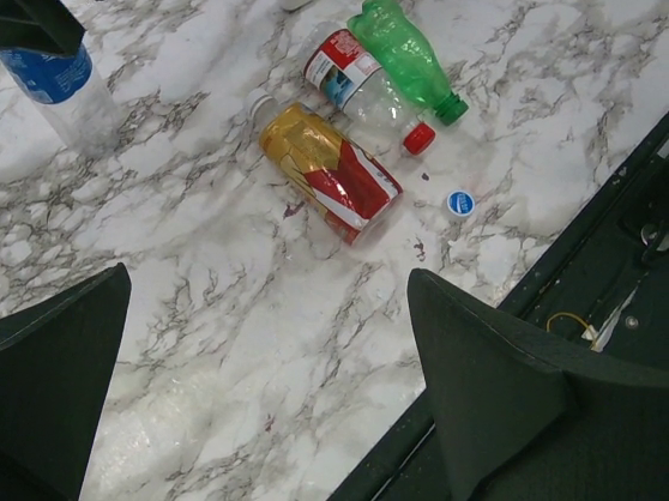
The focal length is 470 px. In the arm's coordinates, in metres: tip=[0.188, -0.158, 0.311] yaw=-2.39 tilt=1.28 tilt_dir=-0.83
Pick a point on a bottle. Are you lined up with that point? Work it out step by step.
Bottle: at (383, 28)
Where the gripper would land if it went straight down: (269, 370)
Offset right in the image ≈ 0.118 m
Offset up in the image ≈ 0.346 m
Image right, in the arm's axes = (cos(yaw), sin(yaw)) = (cos(-2.39), sin(-2.39)) = (-0.731, -0.683)
Image up, in the arm's axes = (-sin(yaw), cos(yaw)) = (0.683, -0.731)
Move = offset right × image right + offset up × image up = 0.118 × (-0.731, -0.683) + 0.346 × (0.683, -0.731) = (0.150, -0.334) m
Goal = tip + move = (0.188, -0.158) + (0.150, -0.334) = (0.338, -0.492) m
Length of the move = √(0.150² + (-0.334)²) = 0.366 m
Lined up (within 0.02 m)? 0.366 ≥ 0.02, so no
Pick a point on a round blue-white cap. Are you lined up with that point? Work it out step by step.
Round blue-white cap: at (459, 201)
Where the gripper would land if it went straight down: (269, 370)
Offset right in the image ≈ 0.195 m
Offset up in the image ≈ 0.167 m
Image right, in the arm's axes = (cos(yaw), sin(yaw)) = (cos(-2.39), sin(-2.39)) = (-0.731, -0.683)
Image up, in the arm's axes = (-sin(yaw), cos(yaw)) = (0.683, -0.731)
Move = offset right × image right + offset up × image up = 0.195 × (-0.731, -0.683) + 0.167 × (0.683, -0.731) = (-0.028, -0.255) m
Goal = tip + move = (0.188, -0.158) + (-0.028, -0.255) = (0.160, -0.413) m
Length of the move = √((-0.028)² + (-0.255)²) = 0.257 m
Lined up (within 0.02 m)? 0.257 ≥ 0.02, so no
